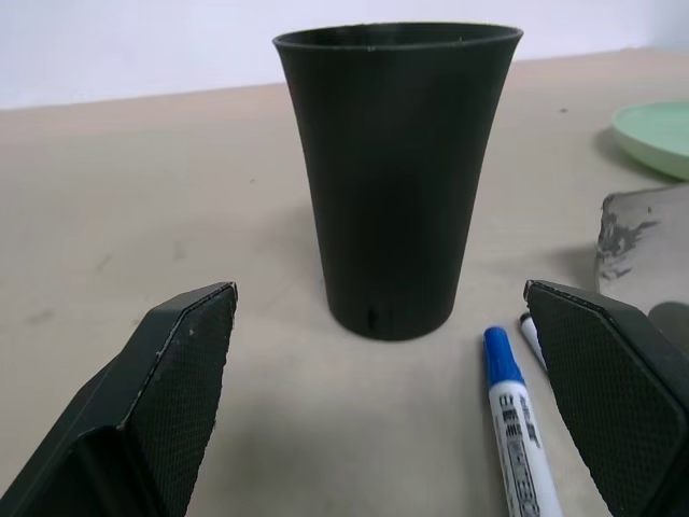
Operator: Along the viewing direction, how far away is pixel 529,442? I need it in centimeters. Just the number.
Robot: 13.0
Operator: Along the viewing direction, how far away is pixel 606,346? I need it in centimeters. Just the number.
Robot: 7.1
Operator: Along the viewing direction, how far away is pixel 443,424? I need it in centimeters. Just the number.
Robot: 14.8
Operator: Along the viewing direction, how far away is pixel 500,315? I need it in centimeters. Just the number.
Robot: 19.0
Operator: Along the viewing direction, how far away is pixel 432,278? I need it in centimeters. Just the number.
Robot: 17.4
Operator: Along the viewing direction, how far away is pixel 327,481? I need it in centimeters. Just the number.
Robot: 13.0
